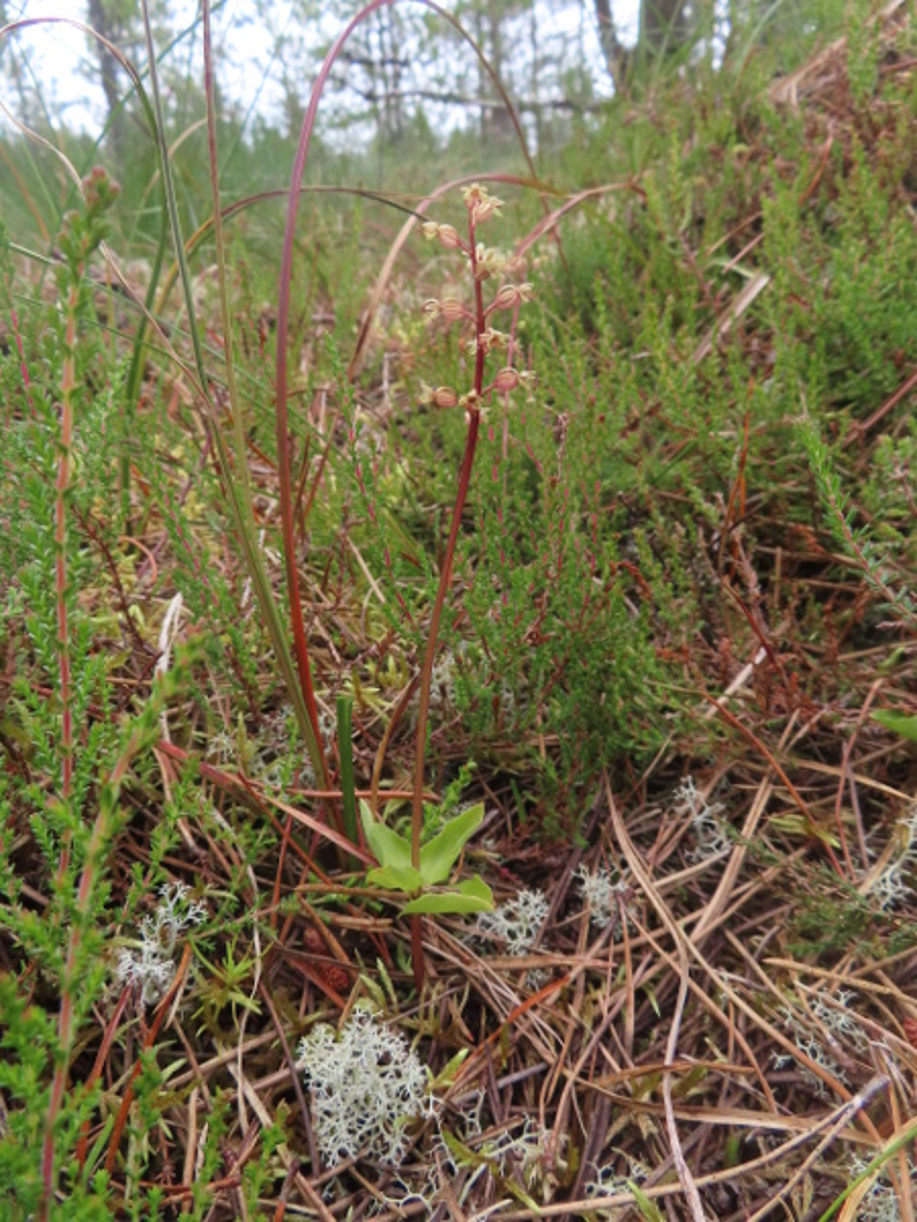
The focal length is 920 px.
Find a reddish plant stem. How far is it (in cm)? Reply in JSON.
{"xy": [437, 614], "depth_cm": 12.8}
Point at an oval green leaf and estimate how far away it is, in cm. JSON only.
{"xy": [449, 846], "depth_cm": 14.2}
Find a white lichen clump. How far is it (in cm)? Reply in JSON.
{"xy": [363, 1090], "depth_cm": 13.2}
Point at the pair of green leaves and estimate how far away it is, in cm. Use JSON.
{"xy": [428, 864], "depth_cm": 14.1}
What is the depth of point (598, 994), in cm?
15.1
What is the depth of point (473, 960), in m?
0.15
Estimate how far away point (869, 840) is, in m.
0.16
